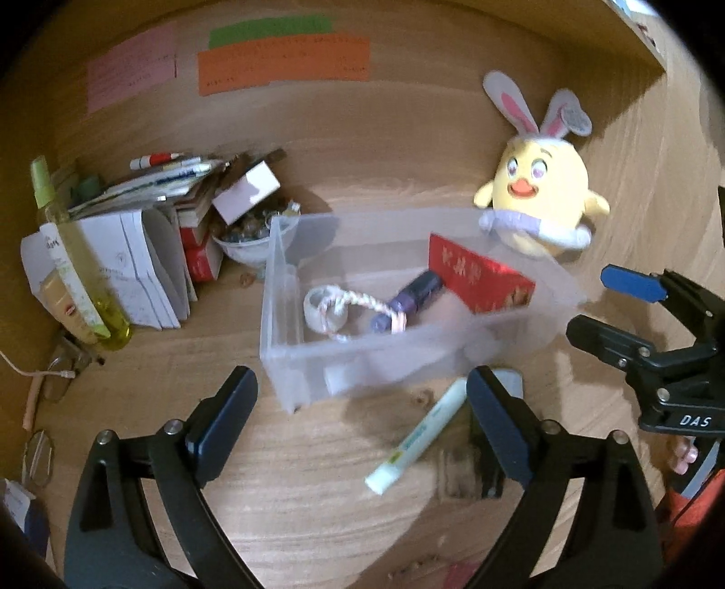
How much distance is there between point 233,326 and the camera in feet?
0.83

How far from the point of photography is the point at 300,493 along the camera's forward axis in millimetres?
145

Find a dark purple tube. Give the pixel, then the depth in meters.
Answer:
[408,295], 0.251 meters

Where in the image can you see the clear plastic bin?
(290,363)

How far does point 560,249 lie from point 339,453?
1.128 feet

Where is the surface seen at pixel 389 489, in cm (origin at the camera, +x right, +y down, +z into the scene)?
(1.8, 12.9, 14.9)

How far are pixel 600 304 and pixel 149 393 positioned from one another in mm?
542

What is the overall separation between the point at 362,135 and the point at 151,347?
35.3 cm

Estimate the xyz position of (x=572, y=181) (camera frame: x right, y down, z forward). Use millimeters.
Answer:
(269, -143, 259)

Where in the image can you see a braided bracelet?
[358,301]

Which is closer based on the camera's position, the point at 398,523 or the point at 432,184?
the point at 398,523

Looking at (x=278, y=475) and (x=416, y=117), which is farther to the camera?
(x=416, y=117)

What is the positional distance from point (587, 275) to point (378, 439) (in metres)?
0.40

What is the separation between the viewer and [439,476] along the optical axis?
0.15 m

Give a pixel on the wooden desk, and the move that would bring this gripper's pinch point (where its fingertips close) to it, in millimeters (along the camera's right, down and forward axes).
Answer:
(290, 490), offset (-47, 95, 15)

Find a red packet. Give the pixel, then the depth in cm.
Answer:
(476,277), 24.1 cm

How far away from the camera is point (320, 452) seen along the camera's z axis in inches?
6.66

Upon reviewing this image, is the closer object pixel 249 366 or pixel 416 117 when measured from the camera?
pixel 249 366

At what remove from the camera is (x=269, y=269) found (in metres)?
0.19

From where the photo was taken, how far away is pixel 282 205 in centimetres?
32.2

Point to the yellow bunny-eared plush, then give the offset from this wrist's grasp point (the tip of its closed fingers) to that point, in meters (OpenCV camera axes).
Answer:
(539, 204), offset (0.223, -0.146, 0.155)

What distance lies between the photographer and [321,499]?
0.14 meters

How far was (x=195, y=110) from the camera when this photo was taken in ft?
0.79
